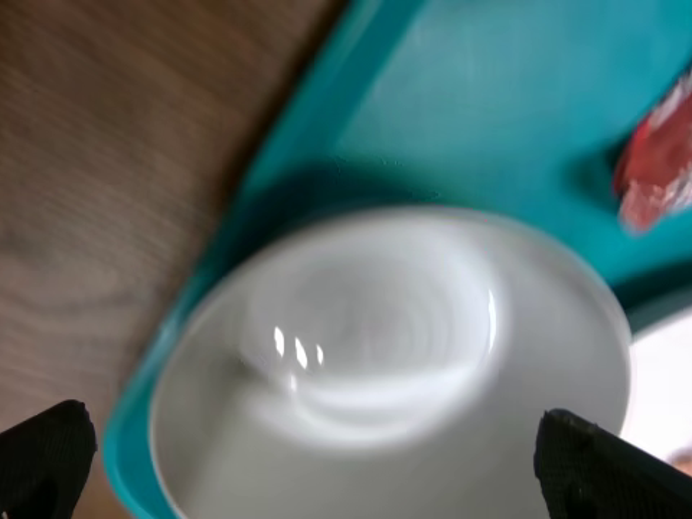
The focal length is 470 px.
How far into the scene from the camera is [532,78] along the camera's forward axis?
13.2 cm

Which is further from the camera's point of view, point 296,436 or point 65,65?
point 296,436

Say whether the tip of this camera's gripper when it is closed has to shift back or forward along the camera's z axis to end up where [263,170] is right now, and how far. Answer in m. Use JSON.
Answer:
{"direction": "forward", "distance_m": 0.024}

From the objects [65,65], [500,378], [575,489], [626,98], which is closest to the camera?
[575,489]

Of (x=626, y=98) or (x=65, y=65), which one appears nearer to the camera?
(x=65, y=65)

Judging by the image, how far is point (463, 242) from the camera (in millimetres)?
144

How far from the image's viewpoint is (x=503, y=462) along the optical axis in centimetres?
15.7

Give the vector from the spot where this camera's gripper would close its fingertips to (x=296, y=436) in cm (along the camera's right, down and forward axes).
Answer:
(-1.0, 2.8, 6.8)

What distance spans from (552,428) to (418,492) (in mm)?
86

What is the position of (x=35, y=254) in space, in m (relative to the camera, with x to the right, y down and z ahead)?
(-0.095, -0.002, 0.136)

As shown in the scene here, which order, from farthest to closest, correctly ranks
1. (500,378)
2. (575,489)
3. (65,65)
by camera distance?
1. (500,378)
2. (65,65)
3. (575,489)

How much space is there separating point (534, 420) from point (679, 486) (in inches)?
3.56

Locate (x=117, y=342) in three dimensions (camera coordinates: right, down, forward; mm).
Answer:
(-77, 28, 153)

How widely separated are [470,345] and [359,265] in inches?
1.96

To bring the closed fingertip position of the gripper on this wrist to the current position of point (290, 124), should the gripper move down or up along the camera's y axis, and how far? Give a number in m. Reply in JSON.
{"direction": "up", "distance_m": 0.067}

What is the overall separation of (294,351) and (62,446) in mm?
82

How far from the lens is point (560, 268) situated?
139 mm

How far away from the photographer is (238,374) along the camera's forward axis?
6.02 inches

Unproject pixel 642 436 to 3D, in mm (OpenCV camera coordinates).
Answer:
(119, 71, 195)

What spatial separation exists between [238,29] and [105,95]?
40 millimetres

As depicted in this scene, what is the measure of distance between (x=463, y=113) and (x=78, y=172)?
4.34 inches

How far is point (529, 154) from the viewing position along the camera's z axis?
0.463 ft

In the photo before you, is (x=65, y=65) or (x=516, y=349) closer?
(x=65, y=65)

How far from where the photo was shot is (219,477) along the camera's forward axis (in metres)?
0.135

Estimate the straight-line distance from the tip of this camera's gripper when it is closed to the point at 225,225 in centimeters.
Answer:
5.7

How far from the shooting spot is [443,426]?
0.169 meters

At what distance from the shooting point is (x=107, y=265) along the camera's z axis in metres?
0.141
